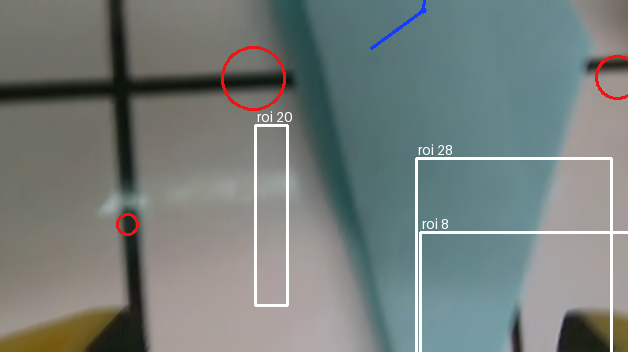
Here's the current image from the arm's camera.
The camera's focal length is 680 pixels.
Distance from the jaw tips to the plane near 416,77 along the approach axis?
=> 9.6 cm.
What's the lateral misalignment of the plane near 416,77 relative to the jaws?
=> Right 1.8 cm.
